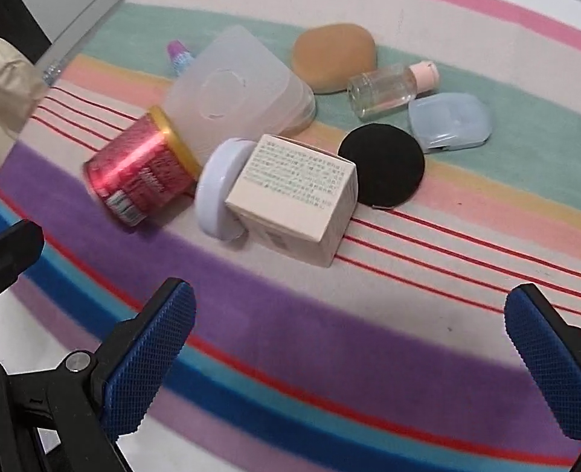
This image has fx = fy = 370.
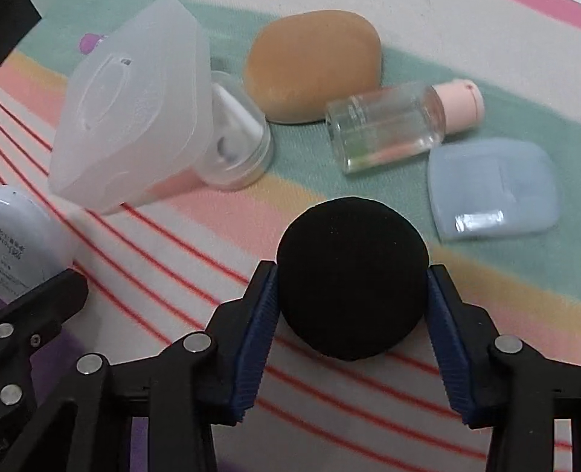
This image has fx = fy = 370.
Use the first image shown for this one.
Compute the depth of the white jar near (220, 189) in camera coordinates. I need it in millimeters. About 177 mm.
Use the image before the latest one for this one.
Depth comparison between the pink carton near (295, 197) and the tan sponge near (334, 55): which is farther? The tan sponge is farther.
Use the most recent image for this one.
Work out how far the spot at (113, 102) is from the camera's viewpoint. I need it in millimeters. That's 129 mm.
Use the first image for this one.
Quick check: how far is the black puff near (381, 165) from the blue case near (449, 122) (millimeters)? 52 mm or so.
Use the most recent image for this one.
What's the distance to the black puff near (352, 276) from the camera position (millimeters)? Estimated at 114 mm.
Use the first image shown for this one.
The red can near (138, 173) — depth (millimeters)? 196 mm or so.
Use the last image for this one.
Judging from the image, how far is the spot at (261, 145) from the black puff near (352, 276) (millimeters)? About 64 mm apart.
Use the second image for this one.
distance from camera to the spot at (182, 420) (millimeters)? Maybe 61 mm.
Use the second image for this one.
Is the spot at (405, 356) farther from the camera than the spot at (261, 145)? no
